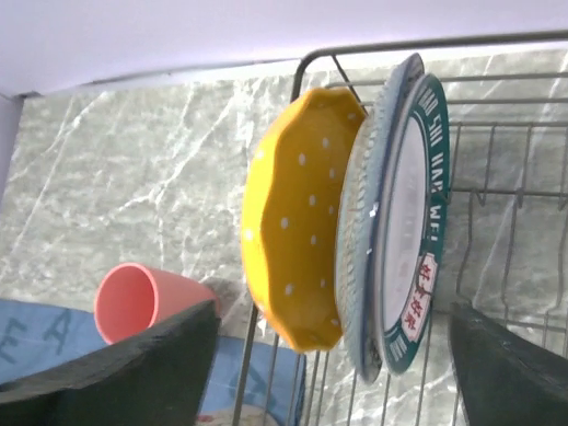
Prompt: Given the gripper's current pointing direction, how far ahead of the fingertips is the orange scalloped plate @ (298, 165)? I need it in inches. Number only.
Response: 6.0

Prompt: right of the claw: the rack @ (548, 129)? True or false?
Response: True.

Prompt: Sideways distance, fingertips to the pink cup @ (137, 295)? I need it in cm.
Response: 20.9 left

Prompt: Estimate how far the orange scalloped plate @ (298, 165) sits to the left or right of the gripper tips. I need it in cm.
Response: 2.9 left

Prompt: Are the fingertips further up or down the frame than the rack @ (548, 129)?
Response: Down.

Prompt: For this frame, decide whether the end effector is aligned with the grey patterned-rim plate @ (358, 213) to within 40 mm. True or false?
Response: True.

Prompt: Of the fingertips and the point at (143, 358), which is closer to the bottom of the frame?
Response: The point at (143, 358).

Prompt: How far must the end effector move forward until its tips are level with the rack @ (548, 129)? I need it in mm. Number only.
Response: 253

